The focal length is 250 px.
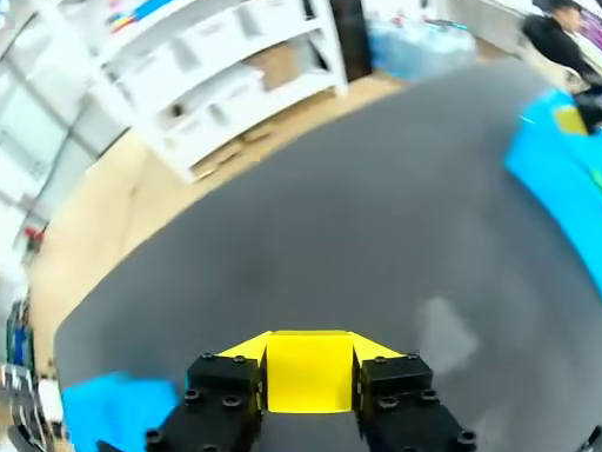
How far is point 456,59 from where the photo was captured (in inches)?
40.55

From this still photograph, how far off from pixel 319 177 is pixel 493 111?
0.899 ft

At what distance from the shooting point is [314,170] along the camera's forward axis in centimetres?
25.4

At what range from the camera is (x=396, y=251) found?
0.636 feet

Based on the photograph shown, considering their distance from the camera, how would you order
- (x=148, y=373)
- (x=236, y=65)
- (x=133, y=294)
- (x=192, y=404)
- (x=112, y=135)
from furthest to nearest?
1. (x=112, y=135)
2. (x=236, y=65)
3. (x=133, y=294)
4. (x=148, y=373)
5. (x=192, y=404)

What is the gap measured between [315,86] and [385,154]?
4.408ft

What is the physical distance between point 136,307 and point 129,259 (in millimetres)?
73

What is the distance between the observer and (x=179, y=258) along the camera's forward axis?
248mm

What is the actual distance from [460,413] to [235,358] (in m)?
0.177

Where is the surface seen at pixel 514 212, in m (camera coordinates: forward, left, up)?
(0.177, -0.209, 0.018)

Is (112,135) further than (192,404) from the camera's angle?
Yes

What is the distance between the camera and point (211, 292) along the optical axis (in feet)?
0.719

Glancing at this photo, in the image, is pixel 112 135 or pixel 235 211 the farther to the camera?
pixel 112 135

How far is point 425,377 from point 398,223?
0.157 m

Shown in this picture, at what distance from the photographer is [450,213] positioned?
195 mm

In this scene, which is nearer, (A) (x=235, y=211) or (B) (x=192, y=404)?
(B) (x=192, y=404)

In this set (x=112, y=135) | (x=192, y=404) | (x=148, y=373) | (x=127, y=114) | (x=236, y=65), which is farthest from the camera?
(x=112, y=135)

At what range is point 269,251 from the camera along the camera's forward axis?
0.734 ft

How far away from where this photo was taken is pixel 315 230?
222mm

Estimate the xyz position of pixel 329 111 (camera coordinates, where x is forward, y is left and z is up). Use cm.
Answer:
(141.3, -17.2, 71.2)

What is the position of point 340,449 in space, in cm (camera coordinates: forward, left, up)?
(13.0, -2.9, -16.9)

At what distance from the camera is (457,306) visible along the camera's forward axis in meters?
0.159

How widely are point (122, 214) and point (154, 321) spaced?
5.864 ft
